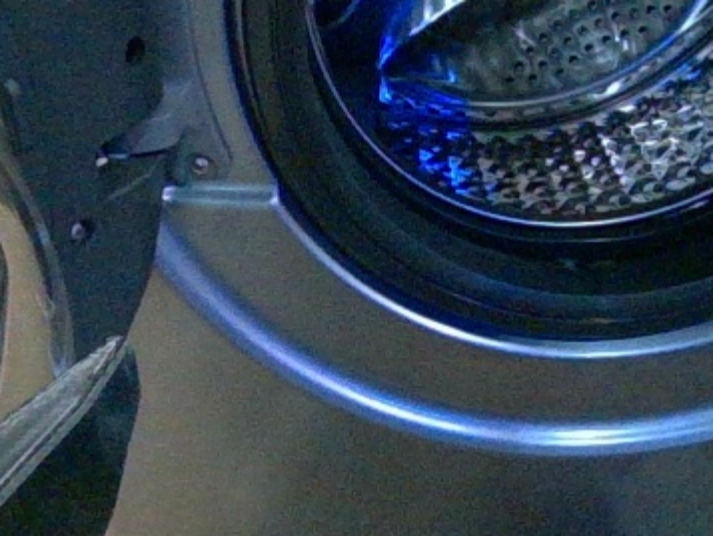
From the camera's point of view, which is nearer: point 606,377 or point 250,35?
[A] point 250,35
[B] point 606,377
A
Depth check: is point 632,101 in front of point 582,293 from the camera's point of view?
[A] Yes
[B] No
B
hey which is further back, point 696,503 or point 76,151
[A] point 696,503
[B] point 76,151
A
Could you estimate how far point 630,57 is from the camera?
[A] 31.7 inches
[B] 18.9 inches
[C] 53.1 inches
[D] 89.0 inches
A
